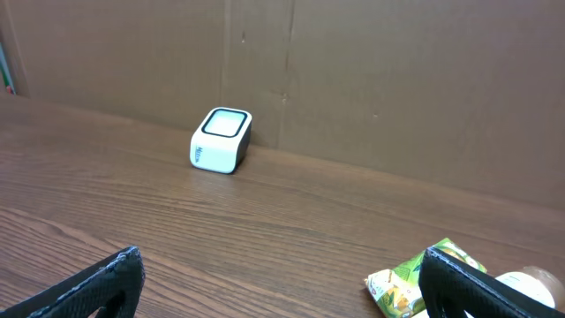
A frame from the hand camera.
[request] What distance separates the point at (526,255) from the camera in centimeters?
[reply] 40.6cm
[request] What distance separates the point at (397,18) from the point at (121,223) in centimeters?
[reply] 54.1cm
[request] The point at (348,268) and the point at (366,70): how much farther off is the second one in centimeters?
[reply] 19.0cm
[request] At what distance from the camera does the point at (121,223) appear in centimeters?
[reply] 37.5cm
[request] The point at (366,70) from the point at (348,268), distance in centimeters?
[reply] 36.4cm
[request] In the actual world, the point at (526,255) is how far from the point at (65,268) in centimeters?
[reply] 59.1cm
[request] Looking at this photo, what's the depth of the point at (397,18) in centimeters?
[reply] 49.4cm
